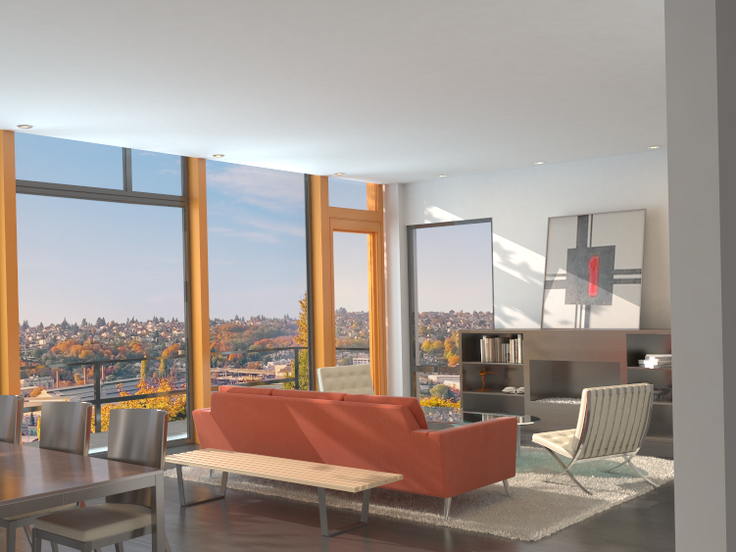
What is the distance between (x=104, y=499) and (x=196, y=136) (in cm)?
351

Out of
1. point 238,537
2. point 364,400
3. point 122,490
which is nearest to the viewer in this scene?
point 122,490

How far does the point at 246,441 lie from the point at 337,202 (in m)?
5.08

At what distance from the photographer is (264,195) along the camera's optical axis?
10600 mm

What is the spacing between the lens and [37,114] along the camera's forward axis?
7313 millimetres

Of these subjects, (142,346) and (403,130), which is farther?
(142,346)

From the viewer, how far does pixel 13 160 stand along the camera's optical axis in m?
7.96

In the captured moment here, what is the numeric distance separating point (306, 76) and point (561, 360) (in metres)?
4.90

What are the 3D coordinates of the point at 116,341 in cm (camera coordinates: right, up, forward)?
(-259, -68, 892)

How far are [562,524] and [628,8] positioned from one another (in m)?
3.23

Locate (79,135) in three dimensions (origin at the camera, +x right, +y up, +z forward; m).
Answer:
(-2.71, 1.32, 8.25)

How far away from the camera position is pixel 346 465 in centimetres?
632

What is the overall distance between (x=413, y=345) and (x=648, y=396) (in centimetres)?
541

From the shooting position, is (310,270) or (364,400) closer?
(364,400)

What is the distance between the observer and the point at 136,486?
4.12 m

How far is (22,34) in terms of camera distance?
17.1 ft

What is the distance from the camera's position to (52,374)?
8366 mm

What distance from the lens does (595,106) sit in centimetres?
747

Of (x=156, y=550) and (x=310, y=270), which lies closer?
(x=156, y=550)

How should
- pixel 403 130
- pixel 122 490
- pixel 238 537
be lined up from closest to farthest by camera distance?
pixel 122 490
pixel 238 537
pixel 403 130

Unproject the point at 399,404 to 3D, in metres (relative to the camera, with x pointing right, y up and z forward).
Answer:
(0.22, -0.89, 5.99)

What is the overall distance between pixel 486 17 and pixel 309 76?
1.66 meters

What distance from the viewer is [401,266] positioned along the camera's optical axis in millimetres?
11936
